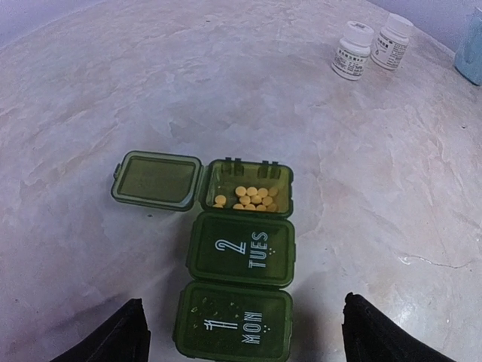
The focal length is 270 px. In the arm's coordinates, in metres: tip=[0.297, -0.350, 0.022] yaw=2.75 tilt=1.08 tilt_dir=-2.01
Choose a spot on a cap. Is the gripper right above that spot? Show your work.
Cap: pixel (357, 33)
Going straight down, the gripper lands at: (245, 313)
Offset right in the image ≈ 0.096 m
Offset up in the image ≈ 0.193 m
Image right, in the arm's axes = (cos(yaw), sin(yaw)) = (cos(2.75), sin(2.75)) = (-0.924, 0.382)
Image up, in the arm's axes = (-sin(yaw), cos(yaw)) = (-0.382, -0.924)
Move = offset right × image right + offset up × image up = 0.096 × (-0.924, 0.382) + 0.193 × (-0.382, -0.924) = (-0.162, -0.142) m
Goal = tip + move = (0.297, -0.350) + (-0.162, -0.142) = (0.135, -0.492) m
Distance to move = √((-0.162)² + (-0.142)²) = 0.215 m
Lined up (within 0.02 m)? 0.215 ≥ 0.02, so no
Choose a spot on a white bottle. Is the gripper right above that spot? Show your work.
White bottle: pixel (390, 44)
Going straight down, the gripper lands at: (245, 313)
Offset right in the image ≈ 0.157 m
Offset up in the image ≈ 0.229 m
Image right, in the arm's axes = (cos(yaw), sin(yaw)) = (cos(2.75), sin(2.75)) = (-0.924, 0.382)
Image up, in the arm's axes = (-sin(yaw), cos(yaw)) = (-0.382, -0.924)
Move = offset right × image right + offset up × image up = 0.157 × (-0.924, 0.382) + 0.229 × (-0.382, -0.924) = (-0.233, -0.152) m
Goal = tip + move = (0.297, -0.350) + (-0.233, -0.152) = (0.064, -0.502) m
Distance to move = √((-0.233)² + (-0.152)²) = 0.278 m
Lined up (within 0.02 m)? 0.278 ≥ 0.02, so no
